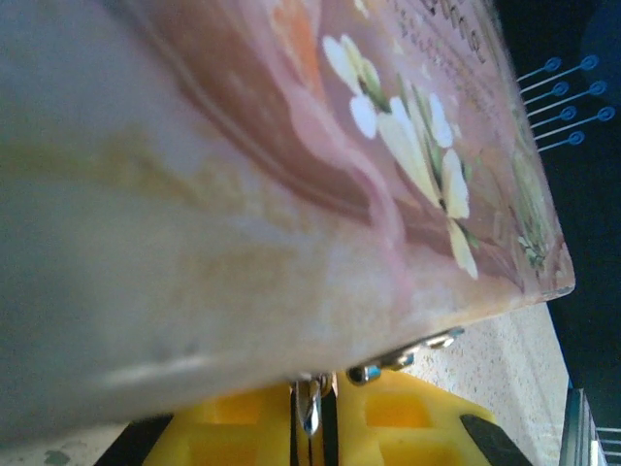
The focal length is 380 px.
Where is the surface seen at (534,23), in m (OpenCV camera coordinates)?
(0.326, -0.304, 0.545)

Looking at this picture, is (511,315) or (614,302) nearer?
(511,315)

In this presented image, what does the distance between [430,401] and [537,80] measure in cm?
63.2

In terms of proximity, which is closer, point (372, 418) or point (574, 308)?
point (372, 418)

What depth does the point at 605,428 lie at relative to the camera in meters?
0.56

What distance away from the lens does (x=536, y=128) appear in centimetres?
56.1

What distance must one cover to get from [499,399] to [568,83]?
1.539 ft

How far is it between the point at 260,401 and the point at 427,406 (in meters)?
0.03

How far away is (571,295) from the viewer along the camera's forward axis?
0.56 meters

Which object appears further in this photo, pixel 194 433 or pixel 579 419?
pixel 579 419

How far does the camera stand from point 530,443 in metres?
0.33

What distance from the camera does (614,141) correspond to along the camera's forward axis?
50.9 centimetres

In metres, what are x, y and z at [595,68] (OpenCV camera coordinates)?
(0.389, -0.224, 0.510)

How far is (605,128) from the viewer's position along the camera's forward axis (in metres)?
0.51

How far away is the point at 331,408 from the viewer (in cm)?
6.4

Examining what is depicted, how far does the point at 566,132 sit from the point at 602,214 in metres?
0.13

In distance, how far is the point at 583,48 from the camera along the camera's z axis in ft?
1.69

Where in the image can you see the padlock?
(309,412)
